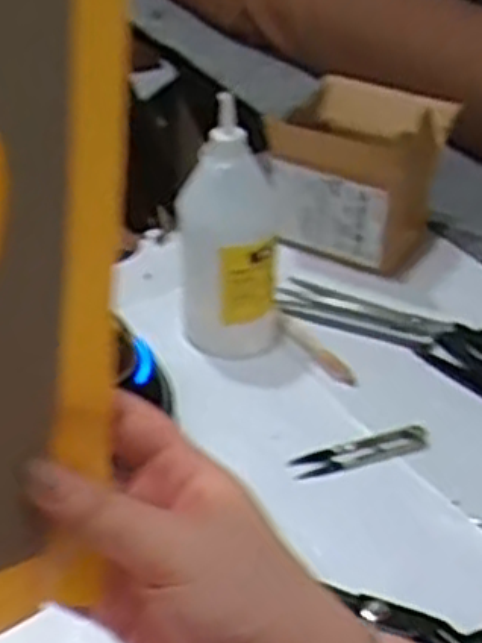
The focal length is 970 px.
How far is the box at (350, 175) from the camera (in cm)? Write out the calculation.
Edge pixels: (264, 122), (436, 168)
Physical size ≈ 16.0 cm
Size in pixels = √((436 − 264)² + (168 − 122)²) = 178 px
Distance from the camera = focal length × physical size / size in pixels = 970 × 16.0 / 178 = 87.2 cm
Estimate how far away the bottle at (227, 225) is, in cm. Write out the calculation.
Edge pixels: (225, 90), (225, 359)
Physical size ≈ 20.6 cm
Size in pixels = 359 − 90 = 269 px
Distance from the camera = focal length × physical size / size in pixels = 970 × 20.6 / 269 = 74.3 cm
